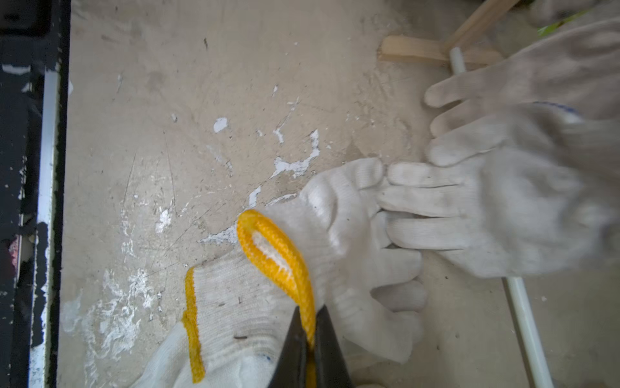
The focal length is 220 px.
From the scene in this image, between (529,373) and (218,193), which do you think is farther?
(529,373)

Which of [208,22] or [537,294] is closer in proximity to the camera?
[208,22]

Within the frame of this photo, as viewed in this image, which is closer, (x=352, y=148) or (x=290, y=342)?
(x=290, y=342)

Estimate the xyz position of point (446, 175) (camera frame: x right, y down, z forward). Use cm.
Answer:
(12.8, -1.6, 20.2)

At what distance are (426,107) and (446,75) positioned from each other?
0.072 metres

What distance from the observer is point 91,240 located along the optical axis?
0.176 m

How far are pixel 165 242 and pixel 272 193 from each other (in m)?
0.100

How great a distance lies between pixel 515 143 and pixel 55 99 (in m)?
0.386

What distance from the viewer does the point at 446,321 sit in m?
0.230

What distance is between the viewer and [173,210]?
194 millimetres

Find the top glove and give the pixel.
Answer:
[352,235]

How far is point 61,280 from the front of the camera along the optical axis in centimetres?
16.5

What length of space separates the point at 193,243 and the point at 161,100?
0.136m

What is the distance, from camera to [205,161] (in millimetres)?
210

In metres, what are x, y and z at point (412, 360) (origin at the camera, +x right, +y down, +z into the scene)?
(0.102, 0.152, 0.212)

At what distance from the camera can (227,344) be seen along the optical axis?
15.3 cm

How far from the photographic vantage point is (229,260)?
7.05 inches

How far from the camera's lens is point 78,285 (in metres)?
0.167
